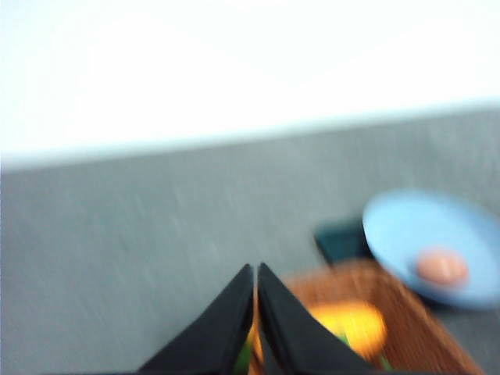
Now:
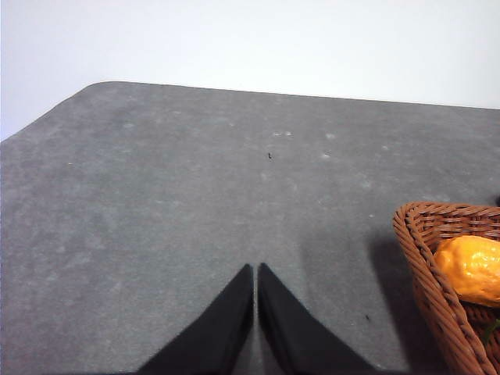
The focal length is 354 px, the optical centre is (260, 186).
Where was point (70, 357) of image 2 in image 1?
out of view
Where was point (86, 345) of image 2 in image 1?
out of view
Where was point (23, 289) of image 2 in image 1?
out of view
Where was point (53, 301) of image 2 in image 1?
out of view
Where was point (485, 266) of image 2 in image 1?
hidden
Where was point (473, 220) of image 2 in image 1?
hidden
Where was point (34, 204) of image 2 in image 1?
out of view
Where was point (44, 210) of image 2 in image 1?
out of view
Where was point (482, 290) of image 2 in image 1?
hidden
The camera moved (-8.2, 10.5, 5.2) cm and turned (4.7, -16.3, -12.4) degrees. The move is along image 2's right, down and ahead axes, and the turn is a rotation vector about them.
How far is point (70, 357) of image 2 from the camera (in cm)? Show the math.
Same point in image 1: out of view, so can't triangulate
Depth ≈ 22.4 cm
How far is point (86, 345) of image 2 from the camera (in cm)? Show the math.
Same point in image 1: out of view, so can't triangulate
Depth ≈ 23.2 cm
